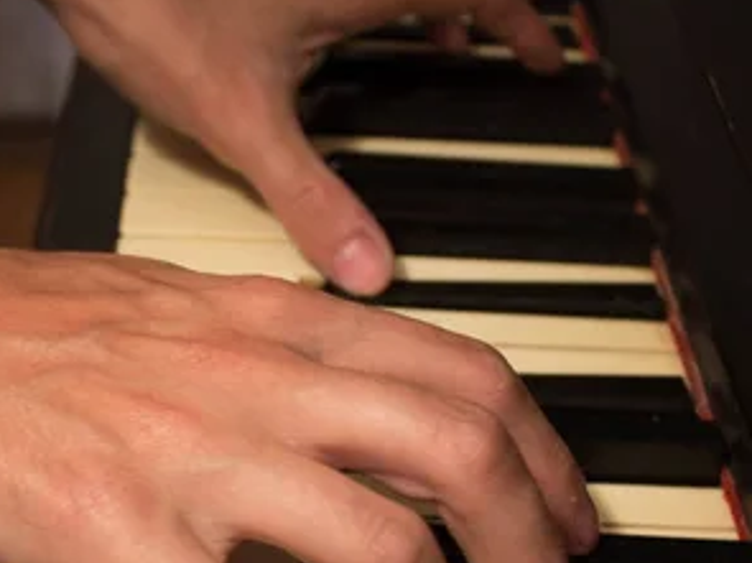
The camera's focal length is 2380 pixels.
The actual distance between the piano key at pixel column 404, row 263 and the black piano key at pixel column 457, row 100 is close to 7.7 centimeters.
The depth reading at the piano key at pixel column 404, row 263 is 63.8 centimeters.
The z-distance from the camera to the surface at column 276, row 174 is 64.0 centimeters.
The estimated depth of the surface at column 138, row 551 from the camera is 51.2 centimeters.
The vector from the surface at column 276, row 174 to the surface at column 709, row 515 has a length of 15.0 centimeters.
